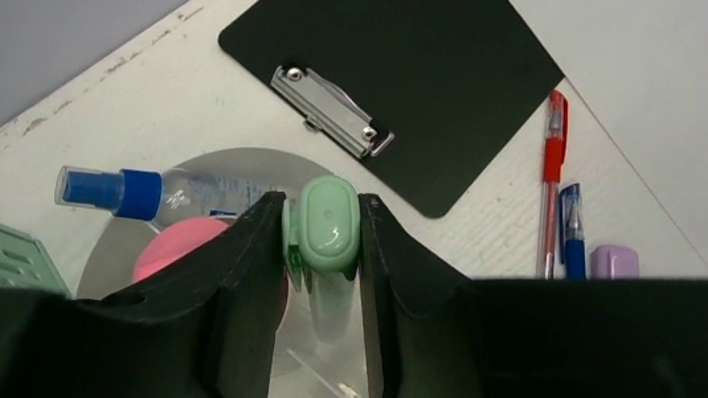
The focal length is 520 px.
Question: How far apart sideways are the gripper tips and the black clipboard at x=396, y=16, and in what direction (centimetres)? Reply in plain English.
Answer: The arm's lateral step to align the jaws with the black clipboard at x=396, y=16 is 4.9 centimetres right.

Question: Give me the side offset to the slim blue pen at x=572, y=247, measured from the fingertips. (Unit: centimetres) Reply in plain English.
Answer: The off-center distance of the slim blue pen at x=572, y=247 from the gripper centerline is 14.3 centimetres right.

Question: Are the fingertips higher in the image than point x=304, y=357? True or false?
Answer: True.

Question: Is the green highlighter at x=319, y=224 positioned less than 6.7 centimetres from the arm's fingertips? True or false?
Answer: true

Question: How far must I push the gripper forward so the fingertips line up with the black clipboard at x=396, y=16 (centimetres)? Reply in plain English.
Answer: Ignoring sideways offset, the black clipboard at x=396, y=16 is ahead of the fingertips along the gripper's axis by 24.2 centimetres.

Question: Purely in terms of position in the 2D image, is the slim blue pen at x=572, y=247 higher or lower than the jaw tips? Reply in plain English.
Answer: In the 2D image, the slim blue pen at x=572, y=247 appears lower than the jaw tips.

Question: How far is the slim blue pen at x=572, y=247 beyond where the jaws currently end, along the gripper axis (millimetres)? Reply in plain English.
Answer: Counting only the direction the gripper points, the slim blue pen at x=572, y=247 is ahead of the jaw tips by 65 millimetres.

